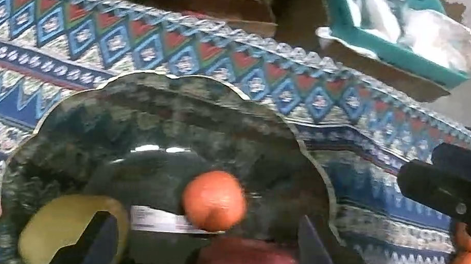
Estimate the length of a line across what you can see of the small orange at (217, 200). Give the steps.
True size ≈ 4.6 cm
Edges: (184, 212), (244, 191)
Size in the image = √((244 − 184)² + (212 − 191)²) = 64 px
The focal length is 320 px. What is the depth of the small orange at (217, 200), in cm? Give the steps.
Depth = focal length × true size / size in the image = 320 × 4.6 / 64 = 23.0 cm
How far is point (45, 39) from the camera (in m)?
0.27
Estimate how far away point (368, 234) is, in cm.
25.1
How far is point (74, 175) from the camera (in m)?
0.24
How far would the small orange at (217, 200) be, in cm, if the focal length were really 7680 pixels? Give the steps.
Depth = focal length × true size / size in the image = 7680 × 4.6 / 64 = 552.0 cm
